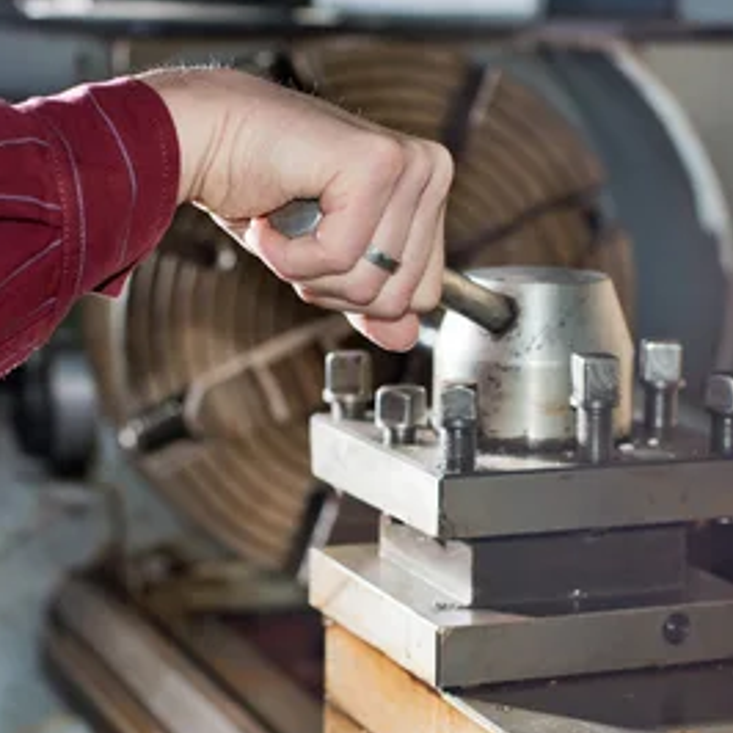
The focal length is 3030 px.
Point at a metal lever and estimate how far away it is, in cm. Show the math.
Position in the image: (450, 279)
Edge pixels: (276, 210), (513, 321)
Apparent size = sqrt((513 - 276)^2 + (321 - 210)^2) = 262 px
Real size: about 13.2 cm
Depth = focal length * real size / apparent size = 3030 * 13.2 / 262 = 152.7 cm
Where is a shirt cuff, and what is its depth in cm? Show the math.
Position in the image: (111, 177)
Edge pixels: (111, 81), (114, 293)
Apparent size = sqrt((114 - 111)^2 + (293 - 81)^2) = 212 px
Real size: about 10.5 cm
Depth = focal length * real size / apparent size = 3030 * 10.5 / 212 = 150.1 cm
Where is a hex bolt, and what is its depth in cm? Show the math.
Position in the image: (596, 403)
Edge pixels: (593, 354), (596, 461)
Apparent size = sqrt((596 - 593)^2 + (461 - 354)^2) = 107 px
Real size: about 5.4 cm
Depth = focal length * real size / apparent size = 3030 * 5.4 / 107 = 152.9 cm
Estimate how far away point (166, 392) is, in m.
2.242
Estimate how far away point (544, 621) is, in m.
1.508
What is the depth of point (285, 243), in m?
1.544
